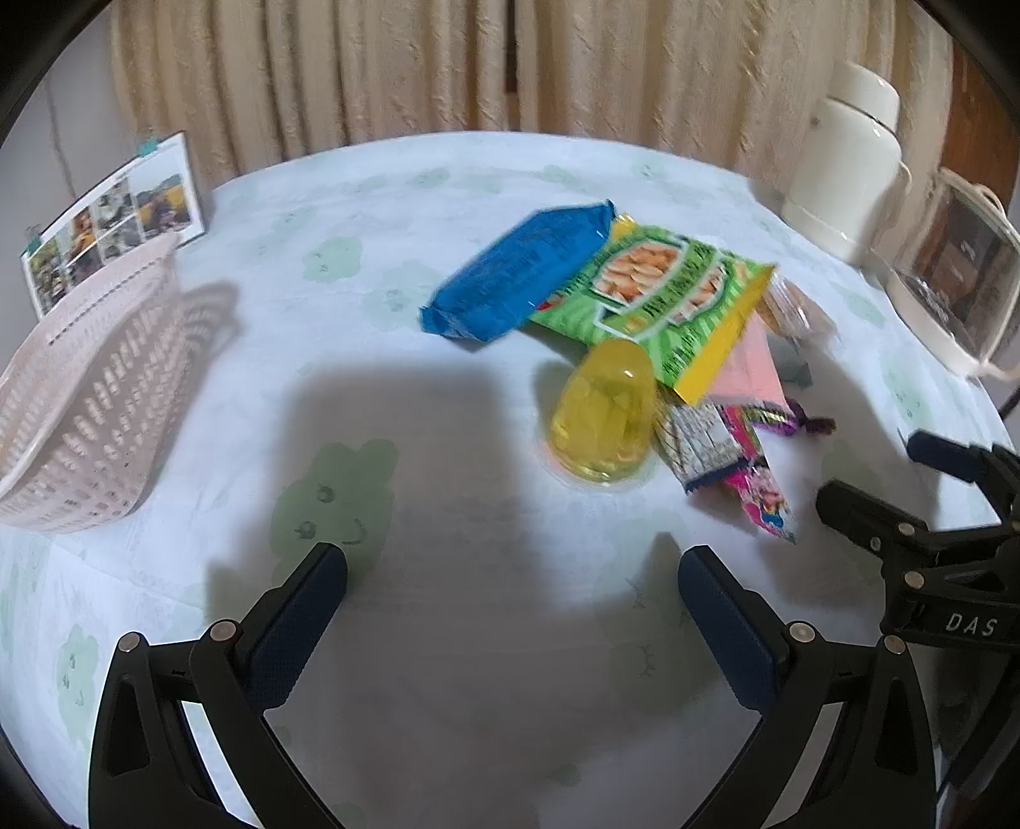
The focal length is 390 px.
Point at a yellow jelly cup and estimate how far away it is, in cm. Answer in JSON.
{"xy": [603, 412], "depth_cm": 11.5}
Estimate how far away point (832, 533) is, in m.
0.12
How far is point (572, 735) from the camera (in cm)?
8.3
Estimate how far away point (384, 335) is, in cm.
17.5
